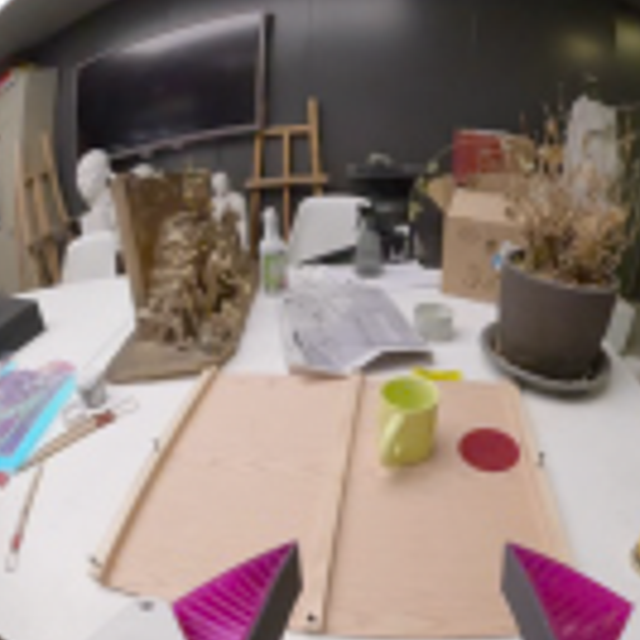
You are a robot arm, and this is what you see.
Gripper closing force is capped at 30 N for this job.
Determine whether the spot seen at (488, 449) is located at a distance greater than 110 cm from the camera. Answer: No.
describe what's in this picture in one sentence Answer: A gripper with pink-faced fingers is over a white table with a wooden board holding a yellow-green mug and a red circle, with a potted dried plant, bottles, papers and a sculptural piece around it, and easels and a wall screen behind.
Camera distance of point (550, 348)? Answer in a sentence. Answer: That's 64.0 cm.
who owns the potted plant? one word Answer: Unknown
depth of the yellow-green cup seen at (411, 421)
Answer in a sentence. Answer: I'd say 50.2 cm.
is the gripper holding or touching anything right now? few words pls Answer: No, nothing
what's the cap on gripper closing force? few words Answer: 30 N
